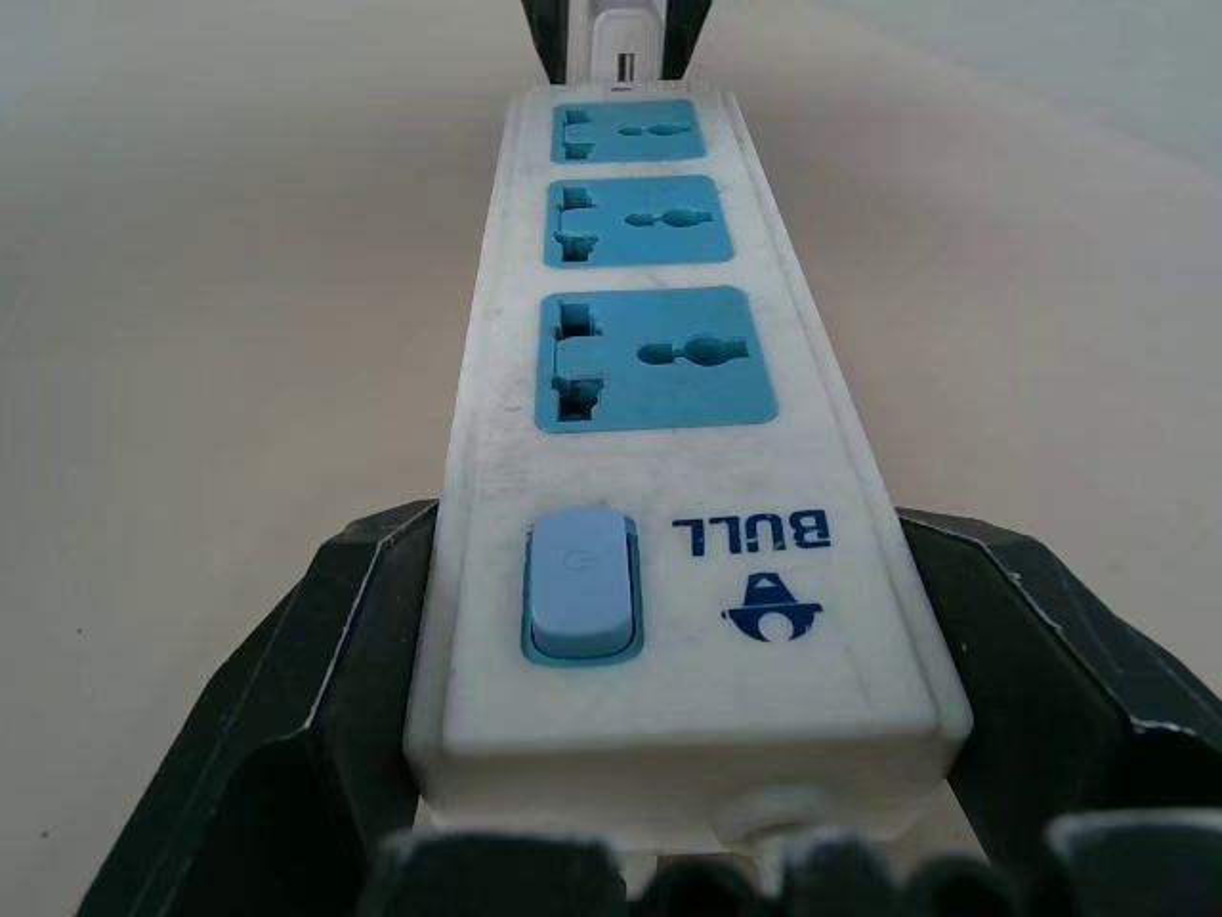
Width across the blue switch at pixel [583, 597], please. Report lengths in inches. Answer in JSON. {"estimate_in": 0.4}
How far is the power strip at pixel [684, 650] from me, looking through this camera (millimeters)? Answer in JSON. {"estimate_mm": 74}
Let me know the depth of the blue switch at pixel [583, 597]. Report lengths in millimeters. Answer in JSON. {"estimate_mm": 76}
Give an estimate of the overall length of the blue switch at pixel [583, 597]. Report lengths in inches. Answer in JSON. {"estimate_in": 0.7}
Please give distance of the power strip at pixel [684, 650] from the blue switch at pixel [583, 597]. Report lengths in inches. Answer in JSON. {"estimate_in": 0.4}
